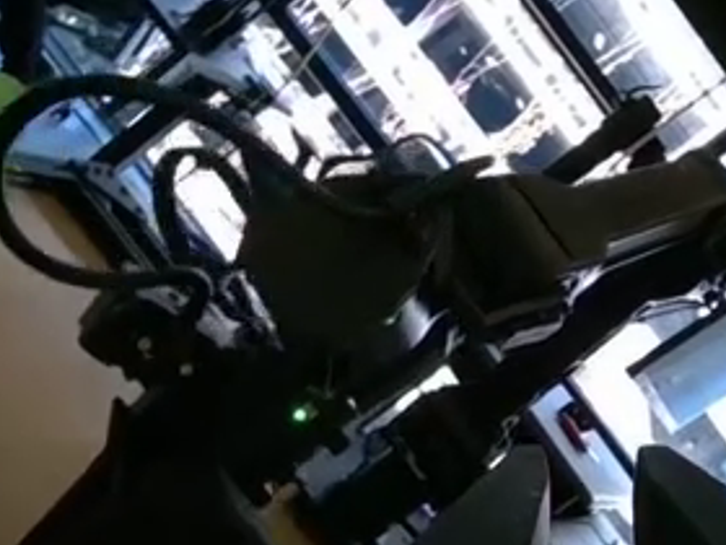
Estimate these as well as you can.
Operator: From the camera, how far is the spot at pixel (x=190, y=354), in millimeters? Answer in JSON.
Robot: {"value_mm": 352}
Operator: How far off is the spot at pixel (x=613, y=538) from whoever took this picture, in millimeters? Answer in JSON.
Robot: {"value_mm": 1347}
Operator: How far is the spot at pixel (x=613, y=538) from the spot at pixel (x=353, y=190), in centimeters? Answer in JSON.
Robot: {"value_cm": 120.2}
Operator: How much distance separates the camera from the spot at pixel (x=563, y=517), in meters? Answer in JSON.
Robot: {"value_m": 1.200}
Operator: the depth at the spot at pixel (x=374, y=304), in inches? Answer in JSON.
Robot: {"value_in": 12.2}
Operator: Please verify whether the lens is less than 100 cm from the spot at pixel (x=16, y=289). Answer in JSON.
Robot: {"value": true}
